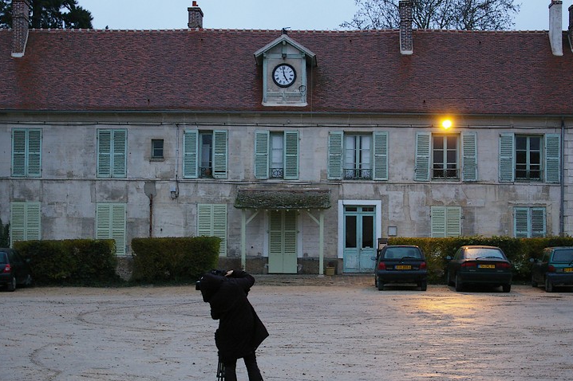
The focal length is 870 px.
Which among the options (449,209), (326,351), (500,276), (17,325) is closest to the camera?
(326,351)

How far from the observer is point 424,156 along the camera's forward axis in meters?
31.7

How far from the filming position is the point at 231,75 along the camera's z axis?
3307 cm

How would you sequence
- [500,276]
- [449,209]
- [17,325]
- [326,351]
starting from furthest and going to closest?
[449,209] > [500,276] > [17,325] > [326,351]

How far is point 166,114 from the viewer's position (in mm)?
31588

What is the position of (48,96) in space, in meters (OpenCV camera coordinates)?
(-8.74, -3.44, 32.09)

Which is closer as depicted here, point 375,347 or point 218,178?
point 375,347

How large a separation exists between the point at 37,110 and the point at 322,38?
11323mm

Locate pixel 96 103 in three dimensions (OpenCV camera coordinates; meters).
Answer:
(-6.90, -3.18, 31.81)

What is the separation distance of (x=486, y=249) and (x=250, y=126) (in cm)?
1056

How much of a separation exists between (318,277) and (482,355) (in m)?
16.5

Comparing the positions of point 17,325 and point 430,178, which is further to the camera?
point 430,178

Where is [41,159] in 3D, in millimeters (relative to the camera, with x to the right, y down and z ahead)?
(-8902, -1115, 31735)

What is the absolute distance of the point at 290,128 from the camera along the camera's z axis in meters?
31.7

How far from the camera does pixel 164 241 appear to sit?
2714 cm

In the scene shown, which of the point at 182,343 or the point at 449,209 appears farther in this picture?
the point at 449,209

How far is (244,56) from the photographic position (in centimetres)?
3400

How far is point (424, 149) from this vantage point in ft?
104

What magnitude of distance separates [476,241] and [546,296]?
4621mm

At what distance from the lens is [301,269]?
31.2 metres

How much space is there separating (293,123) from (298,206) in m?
3.51

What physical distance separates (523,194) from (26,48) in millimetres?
19872

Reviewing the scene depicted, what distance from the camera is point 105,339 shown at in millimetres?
15124
